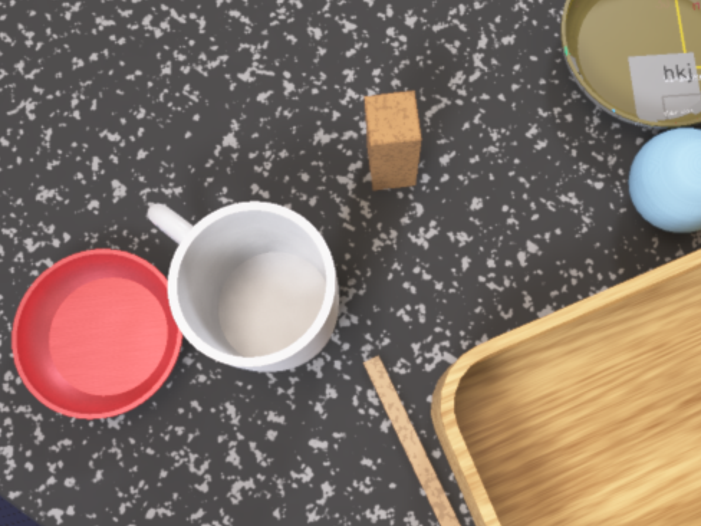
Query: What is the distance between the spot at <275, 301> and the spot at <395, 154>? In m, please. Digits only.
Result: 0.11
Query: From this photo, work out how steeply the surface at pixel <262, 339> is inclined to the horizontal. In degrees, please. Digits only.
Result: 0
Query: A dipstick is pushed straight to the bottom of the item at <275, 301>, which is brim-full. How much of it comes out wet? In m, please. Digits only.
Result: 0.08
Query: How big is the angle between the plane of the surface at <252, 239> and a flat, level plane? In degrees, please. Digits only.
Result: 87
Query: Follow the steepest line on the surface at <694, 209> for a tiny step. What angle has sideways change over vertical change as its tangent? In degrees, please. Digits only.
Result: 39
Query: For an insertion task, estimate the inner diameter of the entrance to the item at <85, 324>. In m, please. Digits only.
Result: 0.09
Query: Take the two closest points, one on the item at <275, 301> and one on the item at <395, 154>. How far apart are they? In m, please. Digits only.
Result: 0.05
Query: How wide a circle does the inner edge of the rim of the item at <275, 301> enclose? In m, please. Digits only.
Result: 0.07
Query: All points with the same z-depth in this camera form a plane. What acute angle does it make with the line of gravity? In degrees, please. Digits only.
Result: 78
